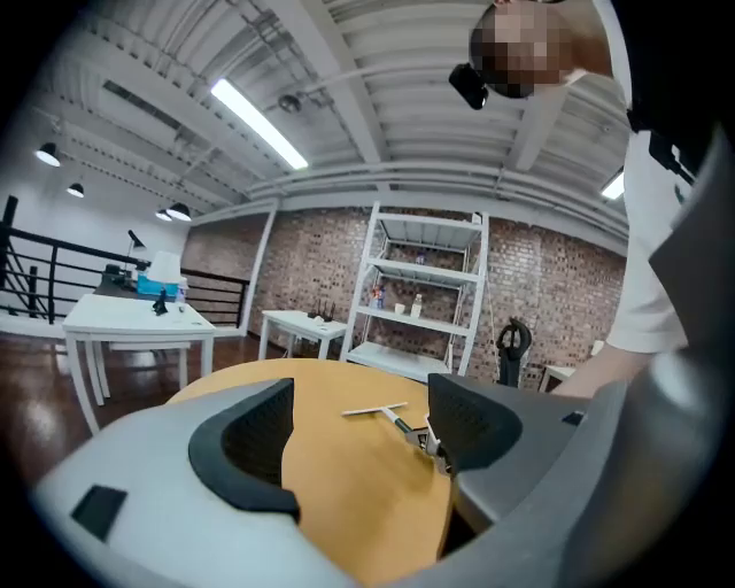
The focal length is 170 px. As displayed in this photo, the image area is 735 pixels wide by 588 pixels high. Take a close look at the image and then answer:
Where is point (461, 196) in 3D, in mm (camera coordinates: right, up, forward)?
(1203, 1213, 1874)

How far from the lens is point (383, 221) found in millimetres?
1597

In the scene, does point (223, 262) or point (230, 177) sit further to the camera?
point (223, 262)

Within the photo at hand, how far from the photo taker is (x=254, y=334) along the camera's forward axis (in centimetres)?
281.6

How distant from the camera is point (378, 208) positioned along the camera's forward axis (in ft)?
4.760

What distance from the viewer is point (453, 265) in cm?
184.0

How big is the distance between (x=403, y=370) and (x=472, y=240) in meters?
1.344

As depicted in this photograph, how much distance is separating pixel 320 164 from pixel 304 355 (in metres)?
2.914

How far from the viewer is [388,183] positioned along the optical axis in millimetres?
1935

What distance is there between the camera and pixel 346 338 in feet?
4.686

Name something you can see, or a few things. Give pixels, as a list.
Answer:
- squeegee (379, 409)

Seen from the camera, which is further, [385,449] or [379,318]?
[379,318]

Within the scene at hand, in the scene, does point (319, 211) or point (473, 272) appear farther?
point (319, 211)

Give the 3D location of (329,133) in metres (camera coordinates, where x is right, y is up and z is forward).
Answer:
(-0.455, 1.949, 1.659)

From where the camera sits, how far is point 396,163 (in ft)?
5.189

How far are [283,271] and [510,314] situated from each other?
3211 mm

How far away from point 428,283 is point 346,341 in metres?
1.115

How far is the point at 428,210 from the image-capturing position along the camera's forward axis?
6.586 feet
